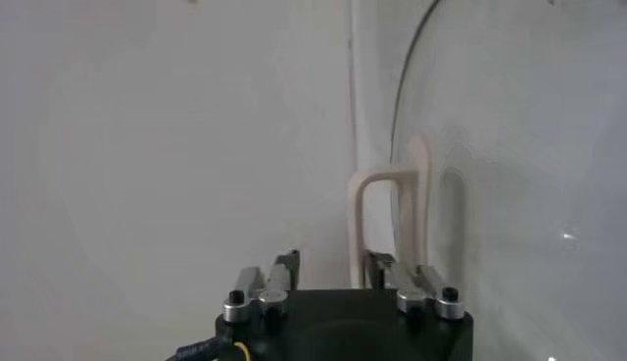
### checking depth order, the spot at pixel <317, 76> or the spot at pixel <579, 320> nearer the camera?
The spot at pixel <579, 320>

### Is the spot at pixel <391, 106> farther from the camera than the spot at pixel <339, 231>?
No

### What is the depth value of the spot at pixel <569, 143>?
~12.7 cm

### What distance separates the spot at pixel <579, 320> from the spot at pixel <569, 143>?
~7.1 cm

### If I'm looking through this camera, how far away is the spot at pixel <35, 36>?
~50.9 cm

